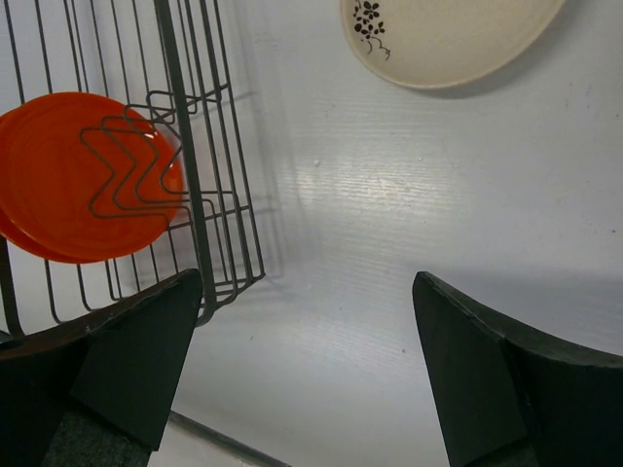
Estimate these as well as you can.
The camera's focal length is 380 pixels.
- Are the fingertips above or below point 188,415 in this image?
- above
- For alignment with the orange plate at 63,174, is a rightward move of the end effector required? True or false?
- false
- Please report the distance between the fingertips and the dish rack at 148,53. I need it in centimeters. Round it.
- 37 cm
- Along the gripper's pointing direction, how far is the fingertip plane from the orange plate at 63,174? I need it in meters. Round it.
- 0.17 m
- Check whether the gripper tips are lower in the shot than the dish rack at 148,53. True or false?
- true
